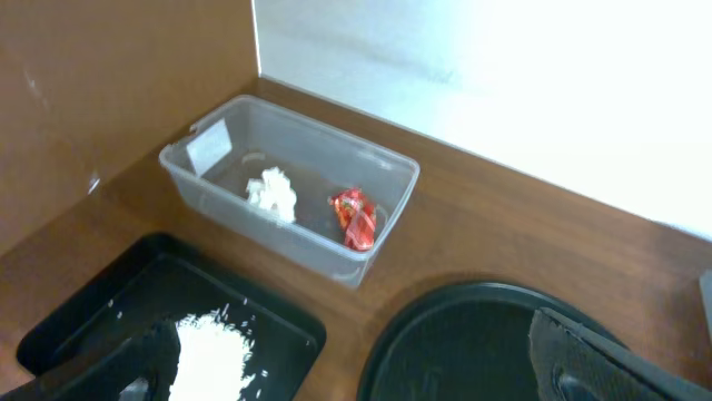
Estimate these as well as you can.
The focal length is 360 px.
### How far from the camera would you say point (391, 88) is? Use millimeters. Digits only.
686

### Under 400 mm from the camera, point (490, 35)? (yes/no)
No

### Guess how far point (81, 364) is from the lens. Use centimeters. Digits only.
6.6

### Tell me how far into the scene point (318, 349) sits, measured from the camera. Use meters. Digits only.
0.414

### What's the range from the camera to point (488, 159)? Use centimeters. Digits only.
68.6

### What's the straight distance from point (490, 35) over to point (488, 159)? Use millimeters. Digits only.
229

